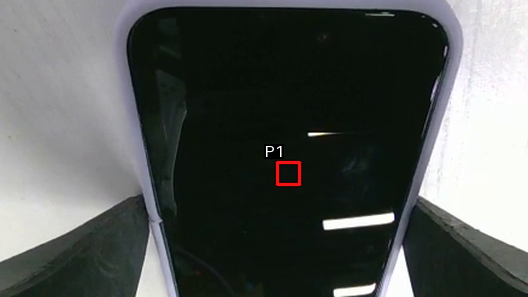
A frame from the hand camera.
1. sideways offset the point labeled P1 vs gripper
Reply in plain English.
Around 0.4 cm right.
